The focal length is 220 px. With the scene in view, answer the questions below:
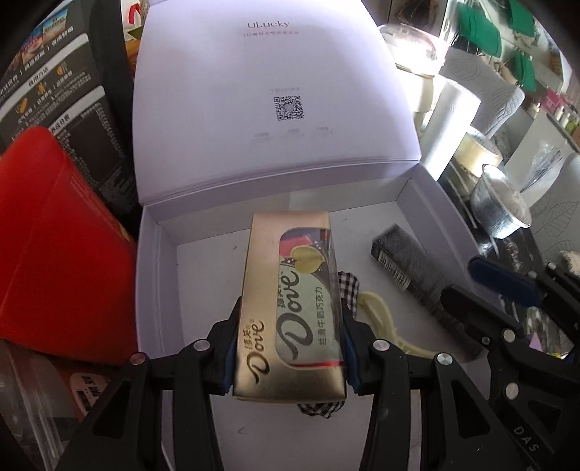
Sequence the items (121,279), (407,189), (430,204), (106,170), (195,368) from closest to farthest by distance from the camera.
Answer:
1. (195,368)
2. (121,279)
3. (106,170)
4. (430,204)
5. (407,189)

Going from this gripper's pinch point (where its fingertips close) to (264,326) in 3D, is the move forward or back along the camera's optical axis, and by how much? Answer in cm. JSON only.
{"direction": "back", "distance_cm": 4.4}

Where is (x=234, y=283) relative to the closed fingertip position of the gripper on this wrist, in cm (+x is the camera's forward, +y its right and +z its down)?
(2.9, -4.0, -0.7)

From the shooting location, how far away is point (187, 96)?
4.51 inches

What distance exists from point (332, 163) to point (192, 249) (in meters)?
0.127

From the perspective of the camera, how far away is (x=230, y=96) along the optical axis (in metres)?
0.120

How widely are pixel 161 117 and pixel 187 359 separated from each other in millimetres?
145

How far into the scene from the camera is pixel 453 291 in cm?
9.2

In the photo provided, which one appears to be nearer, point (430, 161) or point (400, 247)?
point (400, 247)

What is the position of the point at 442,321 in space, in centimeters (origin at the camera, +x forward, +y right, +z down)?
(12.5, 11.0, 5.5)

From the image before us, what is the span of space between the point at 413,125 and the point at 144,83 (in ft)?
0.715

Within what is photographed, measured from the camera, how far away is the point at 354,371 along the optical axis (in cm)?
7.0

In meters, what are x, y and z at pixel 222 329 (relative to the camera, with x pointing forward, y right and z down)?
(0.089, -0.029, 0.036)

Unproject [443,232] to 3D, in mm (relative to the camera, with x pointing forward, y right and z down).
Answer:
(150, 126, -11)

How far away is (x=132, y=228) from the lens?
0.538 feet

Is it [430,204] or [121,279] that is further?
[430,204]

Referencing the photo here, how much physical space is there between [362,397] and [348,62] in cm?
25.0

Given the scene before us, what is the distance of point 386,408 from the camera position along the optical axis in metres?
0.047

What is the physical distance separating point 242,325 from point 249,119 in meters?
0.122

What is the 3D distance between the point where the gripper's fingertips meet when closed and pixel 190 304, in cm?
7.6

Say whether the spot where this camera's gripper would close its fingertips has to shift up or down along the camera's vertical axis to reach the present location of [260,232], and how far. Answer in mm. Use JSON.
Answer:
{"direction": "up", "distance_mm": 42}

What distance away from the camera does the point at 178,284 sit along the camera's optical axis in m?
0.156

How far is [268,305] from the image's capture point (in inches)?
3.59

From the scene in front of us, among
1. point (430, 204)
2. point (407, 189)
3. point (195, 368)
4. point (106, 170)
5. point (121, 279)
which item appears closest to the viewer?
point (195, 368)

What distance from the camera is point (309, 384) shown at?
0.244 ft

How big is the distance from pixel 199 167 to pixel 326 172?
0.086 meters
